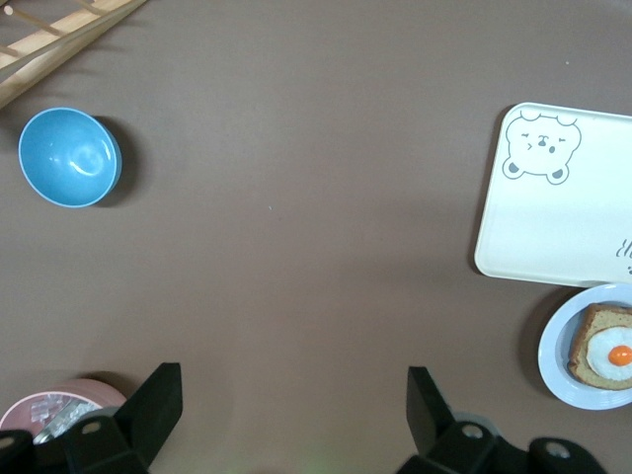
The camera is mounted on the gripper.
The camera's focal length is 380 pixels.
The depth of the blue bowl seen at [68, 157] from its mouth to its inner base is 3.8 cm.
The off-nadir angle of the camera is 11 deg.
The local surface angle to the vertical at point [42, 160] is 45 deg.
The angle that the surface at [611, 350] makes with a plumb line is 79 deg.
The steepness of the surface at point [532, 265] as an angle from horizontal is 1 deg.
